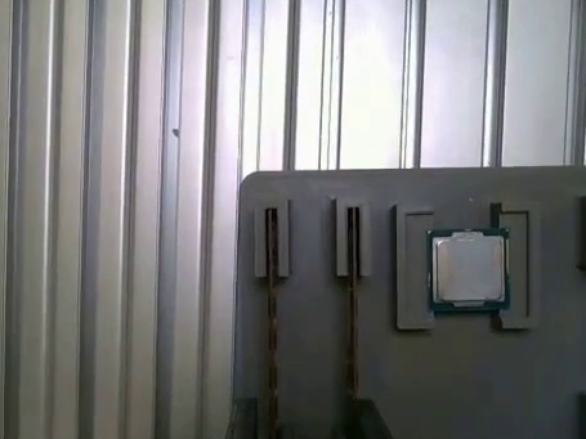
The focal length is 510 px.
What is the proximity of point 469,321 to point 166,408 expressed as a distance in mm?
155

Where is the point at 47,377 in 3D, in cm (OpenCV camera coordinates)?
(-12.7, 8.1, 25.0)

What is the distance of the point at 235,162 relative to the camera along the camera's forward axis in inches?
9.99

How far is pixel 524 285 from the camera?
0.234 metres

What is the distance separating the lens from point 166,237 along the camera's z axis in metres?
0.253

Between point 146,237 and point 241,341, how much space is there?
0.071 meters

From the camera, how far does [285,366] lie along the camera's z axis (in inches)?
9.47

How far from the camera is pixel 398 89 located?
0.837 feet

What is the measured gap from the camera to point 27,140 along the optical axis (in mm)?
255

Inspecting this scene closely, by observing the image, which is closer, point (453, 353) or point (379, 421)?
point (379, 421)

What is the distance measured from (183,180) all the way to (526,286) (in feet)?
0.555

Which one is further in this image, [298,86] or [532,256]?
[298,86]

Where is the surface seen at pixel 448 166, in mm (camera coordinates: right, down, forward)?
(75, -25, 253)

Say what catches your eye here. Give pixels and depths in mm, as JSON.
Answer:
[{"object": "ram", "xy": [350, 316], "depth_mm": 237}, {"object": "silver ribbed metal table", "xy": [48, 264], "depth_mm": 252}, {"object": "flat grey holder plate", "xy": [434, 381], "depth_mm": 241}]

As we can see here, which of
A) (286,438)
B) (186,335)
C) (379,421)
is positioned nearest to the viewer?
(379,421)

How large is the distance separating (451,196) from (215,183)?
113mm

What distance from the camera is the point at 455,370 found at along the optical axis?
0.791 ft

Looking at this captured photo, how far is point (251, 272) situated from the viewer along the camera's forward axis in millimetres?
246
